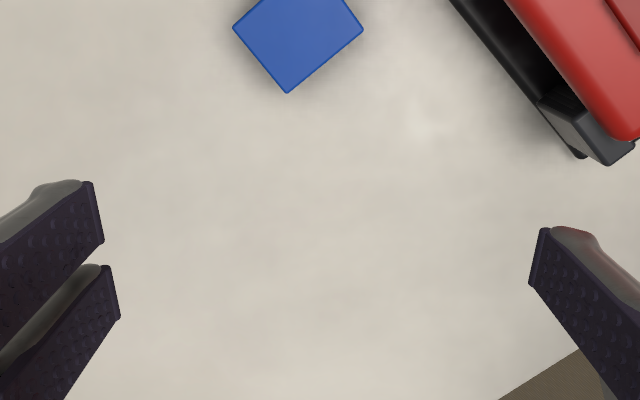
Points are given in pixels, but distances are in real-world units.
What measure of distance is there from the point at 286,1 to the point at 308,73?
0.041 metres

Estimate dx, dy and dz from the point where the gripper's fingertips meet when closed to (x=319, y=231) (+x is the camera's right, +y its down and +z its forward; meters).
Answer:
(0.000, 0.009, 0.221)

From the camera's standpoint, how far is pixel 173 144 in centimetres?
32.5

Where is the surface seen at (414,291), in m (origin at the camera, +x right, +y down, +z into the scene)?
(0.077, 0.074, 0.374)

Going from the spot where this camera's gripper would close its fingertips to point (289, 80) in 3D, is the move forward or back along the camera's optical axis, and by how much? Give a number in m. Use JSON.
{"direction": "forward", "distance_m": 0.146}

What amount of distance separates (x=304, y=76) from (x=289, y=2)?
41 millimetres

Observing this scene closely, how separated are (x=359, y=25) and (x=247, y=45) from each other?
66 mm

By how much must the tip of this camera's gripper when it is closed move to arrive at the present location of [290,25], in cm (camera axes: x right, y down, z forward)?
(-1.7, -11.5, 13.3)

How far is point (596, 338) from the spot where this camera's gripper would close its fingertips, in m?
0.070

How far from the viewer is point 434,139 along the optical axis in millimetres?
323

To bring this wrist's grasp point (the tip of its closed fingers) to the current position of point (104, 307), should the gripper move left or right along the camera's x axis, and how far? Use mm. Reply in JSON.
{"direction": "left", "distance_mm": 61}

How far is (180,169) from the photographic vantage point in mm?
333

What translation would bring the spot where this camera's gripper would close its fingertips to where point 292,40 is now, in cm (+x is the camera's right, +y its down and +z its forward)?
(-1.6, -10.8, 13.6)

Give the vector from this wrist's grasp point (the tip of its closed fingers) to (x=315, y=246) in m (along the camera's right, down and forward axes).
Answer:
(-0.004, 0.021, 0.226)

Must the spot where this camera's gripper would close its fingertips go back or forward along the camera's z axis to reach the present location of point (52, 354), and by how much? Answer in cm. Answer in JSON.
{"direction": "back", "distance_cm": 2.7}

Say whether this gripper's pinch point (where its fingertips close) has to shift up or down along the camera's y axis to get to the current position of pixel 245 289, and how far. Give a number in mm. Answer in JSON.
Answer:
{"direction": "down", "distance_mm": 57}

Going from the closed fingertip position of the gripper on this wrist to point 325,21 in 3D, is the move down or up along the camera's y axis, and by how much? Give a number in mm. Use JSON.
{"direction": "up", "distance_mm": 117}

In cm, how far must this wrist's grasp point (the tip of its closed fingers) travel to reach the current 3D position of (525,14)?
17.4

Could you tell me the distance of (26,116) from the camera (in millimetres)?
317

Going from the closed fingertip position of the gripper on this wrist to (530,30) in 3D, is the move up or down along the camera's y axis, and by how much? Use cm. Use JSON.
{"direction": "up", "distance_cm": 10.0}
